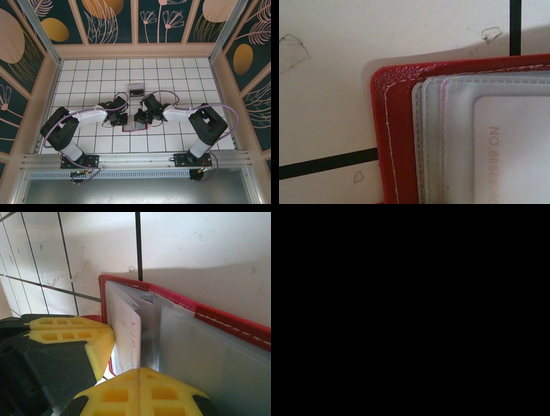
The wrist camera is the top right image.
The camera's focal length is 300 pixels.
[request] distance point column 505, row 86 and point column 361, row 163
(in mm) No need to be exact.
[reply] 46 millimetres
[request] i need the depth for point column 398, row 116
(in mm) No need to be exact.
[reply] 81 millimetres
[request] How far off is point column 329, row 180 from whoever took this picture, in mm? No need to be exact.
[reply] 86 millimetres
